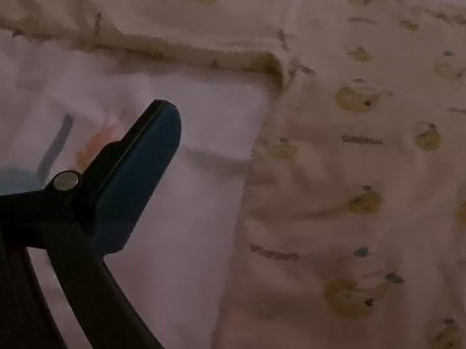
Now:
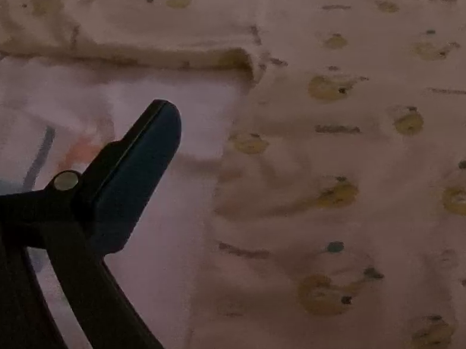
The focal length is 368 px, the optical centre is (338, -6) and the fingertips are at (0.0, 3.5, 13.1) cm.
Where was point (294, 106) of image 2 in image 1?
[324, 115]
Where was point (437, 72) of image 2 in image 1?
[454, 93]
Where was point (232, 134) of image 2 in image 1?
[261, 137]
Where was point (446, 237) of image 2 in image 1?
[459, 247]
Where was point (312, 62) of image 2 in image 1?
[339, 73]
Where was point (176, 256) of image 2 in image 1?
[208, 256]
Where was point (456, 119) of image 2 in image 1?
out of view
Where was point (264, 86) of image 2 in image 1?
[296, 93]
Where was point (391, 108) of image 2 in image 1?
[413, 124]
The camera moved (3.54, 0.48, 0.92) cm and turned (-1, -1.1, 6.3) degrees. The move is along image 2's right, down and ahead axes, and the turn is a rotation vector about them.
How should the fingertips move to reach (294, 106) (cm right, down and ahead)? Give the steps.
Same point in image 1: (324, 115)
Lens distortion: small
Without the rotation = (324, 115) rotated by (1, 1.1, -6.3) degrees = (344, 108)
Shift in x = 344 − 294 = 50 px
Pixels from centre = 344 − 338 = 6 px
Depth = (focal length × move right − pixels from centre × move ahead) ÷ shift = (368 × 3.54 − 6 × 0.92) ÷ 50 = (1302.72 − 5.52) ÷ 50 = 1297.2 ÷ 50 = 25.9 cm
Right of the camera ≈ -3.2 cm
Down from the camera ≈ 8.2 cm
From the fingertips = (right, down, depth) − fingertips = (-3.2, 8.2, 25.9) − (0.0, 3.5, 13.1) = (-3.2, 4.7, 12.8) cm
Is that point where the fingertips would close? no
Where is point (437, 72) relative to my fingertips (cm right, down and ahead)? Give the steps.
Same point in image 1: (454, 93)
Lens distortion: too large to triangulate
Estimated depth ≈ 30.3 cm
Right of the camera ≈ 8.5 cm
Down from the camera ≈ 6.7 cm
From the fingertips = (right, down, depth) − fingertips = (8.5, 6.7, 30.3) − (0.0, 3.5, 13.1) = (8.5, 3.2, 17.2) cm
Is that point where the fingertips would close? no
